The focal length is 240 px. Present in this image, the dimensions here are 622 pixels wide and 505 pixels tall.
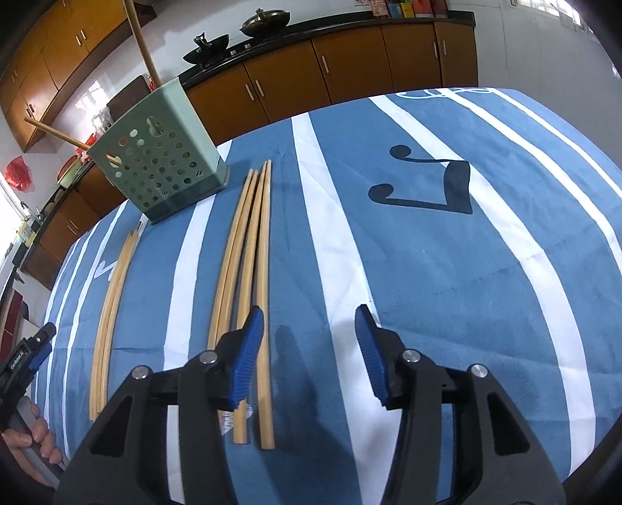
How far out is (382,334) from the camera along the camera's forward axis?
0.300 feet

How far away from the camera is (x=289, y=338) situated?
5.36 inches

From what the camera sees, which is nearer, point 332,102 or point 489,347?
point 489,347

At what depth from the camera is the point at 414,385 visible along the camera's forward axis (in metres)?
0.06

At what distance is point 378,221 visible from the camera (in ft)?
0.55

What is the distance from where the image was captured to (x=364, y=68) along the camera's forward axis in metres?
1.05

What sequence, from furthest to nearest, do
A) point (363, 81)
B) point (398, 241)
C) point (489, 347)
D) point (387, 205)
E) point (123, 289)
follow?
point (363, 81)
point (123, 289)
point (387, 205)
point (398, 241)
point (489, 347)

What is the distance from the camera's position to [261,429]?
0.10m

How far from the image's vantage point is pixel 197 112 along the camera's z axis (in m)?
1.07

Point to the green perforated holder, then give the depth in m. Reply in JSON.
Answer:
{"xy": [163, 163], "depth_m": 0.218}

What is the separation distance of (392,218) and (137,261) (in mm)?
286

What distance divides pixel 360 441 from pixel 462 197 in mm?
182

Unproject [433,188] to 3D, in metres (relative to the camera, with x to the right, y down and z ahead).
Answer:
(0.101, -0.053, 0.172)

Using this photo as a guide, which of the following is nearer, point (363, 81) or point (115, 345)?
point (115, 345)

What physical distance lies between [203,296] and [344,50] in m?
1.42

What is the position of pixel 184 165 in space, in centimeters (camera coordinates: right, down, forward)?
(-14.0, -9.8, 22.9)

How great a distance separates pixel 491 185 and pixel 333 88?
132.7cm

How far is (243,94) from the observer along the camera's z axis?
1.07 metres
